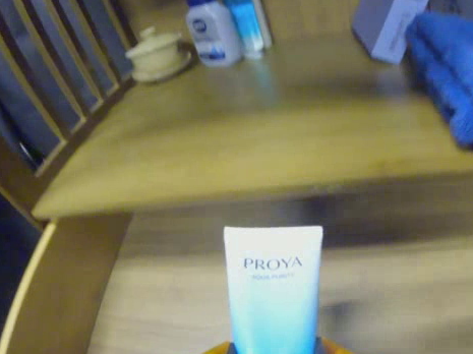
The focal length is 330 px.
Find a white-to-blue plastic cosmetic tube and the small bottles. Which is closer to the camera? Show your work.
White-to-blue plastic cosmetic tube: at (272, 321), depth ≈ 12.2 cm
Small bottles: at (225, 21), depth ≈ 34.4 cm
Depths: 12.2 < 34.4
Answer: white-to-blue plastic cosmetic tube
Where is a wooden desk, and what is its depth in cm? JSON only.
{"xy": [271, 138], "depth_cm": 24.9}
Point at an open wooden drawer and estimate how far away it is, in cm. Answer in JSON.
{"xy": [433, 301], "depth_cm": 24.2}
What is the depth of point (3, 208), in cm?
53.9
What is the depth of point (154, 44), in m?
0.374
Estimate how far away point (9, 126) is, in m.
0.497
